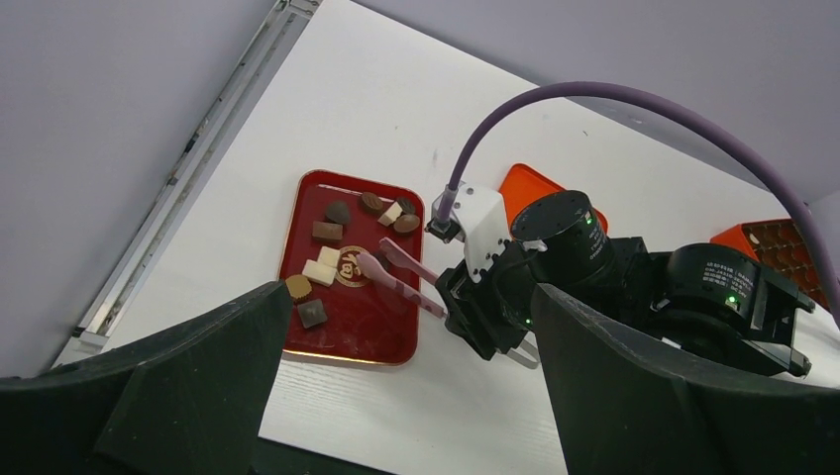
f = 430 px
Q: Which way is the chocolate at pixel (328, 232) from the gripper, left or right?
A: left
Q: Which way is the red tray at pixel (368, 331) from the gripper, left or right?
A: left
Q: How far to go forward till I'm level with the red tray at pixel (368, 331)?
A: 0.154 m
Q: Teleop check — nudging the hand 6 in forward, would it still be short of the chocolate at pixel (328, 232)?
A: yes
